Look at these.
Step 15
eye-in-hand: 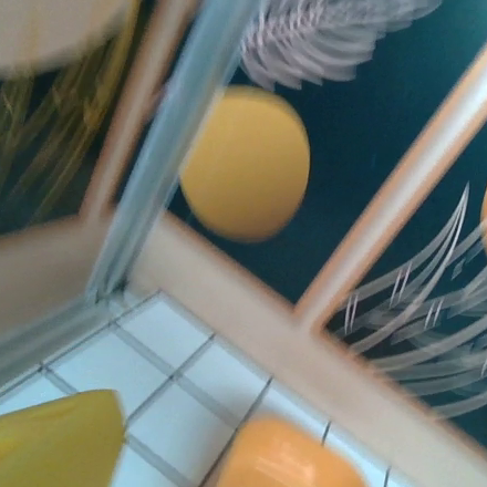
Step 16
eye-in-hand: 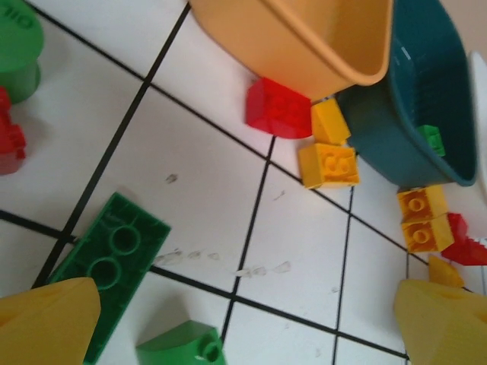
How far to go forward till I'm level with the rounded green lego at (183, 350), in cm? About 1.7 cm.
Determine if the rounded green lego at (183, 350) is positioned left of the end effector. Yes.
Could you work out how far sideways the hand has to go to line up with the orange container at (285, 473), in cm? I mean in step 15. Left by 2.5 cm.
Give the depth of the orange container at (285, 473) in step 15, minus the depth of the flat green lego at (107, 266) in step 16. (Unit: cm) 35.2 cm.
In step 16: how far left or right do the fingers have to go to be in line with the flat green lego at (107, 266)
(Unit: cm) Left by 6.1 cm.
